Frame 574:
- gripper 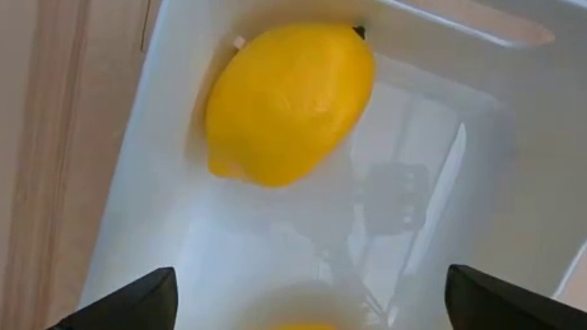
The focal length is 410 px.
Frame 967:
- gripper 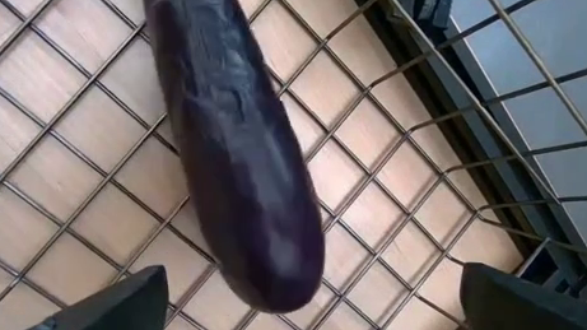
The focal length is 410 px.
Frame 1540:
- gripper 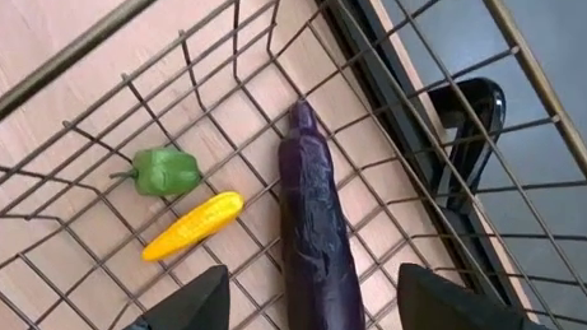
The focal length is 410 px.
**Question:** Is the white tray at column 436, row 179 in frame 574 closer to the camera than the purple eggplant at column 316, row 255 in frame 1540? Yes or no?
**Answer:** yes

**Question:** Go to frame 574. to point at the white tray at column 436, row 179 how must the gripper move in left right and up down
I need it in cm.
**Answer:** 6.3 right, 0.8 up

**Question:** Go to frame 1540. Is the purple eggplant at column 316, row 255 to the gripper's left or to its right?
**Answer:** right

